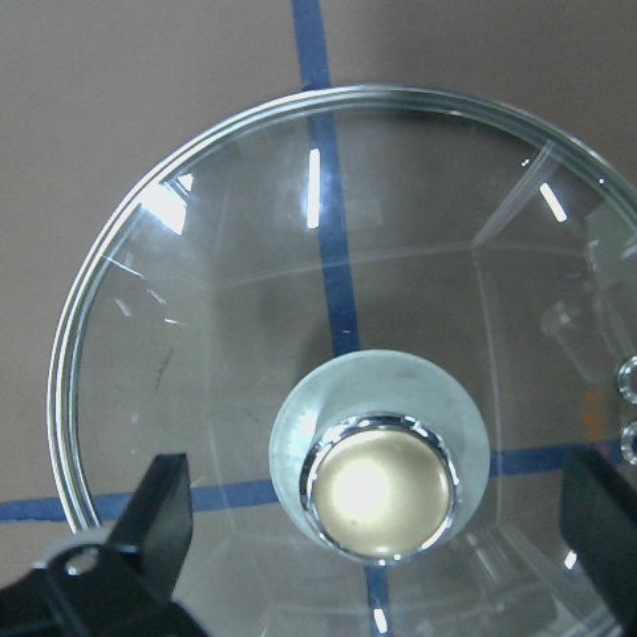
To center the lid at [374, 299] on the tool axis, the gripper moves 0.1 in to the right and 1.2 in up.
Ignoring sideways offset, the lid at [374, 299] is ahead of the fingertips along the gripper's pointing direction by 3.1 in.
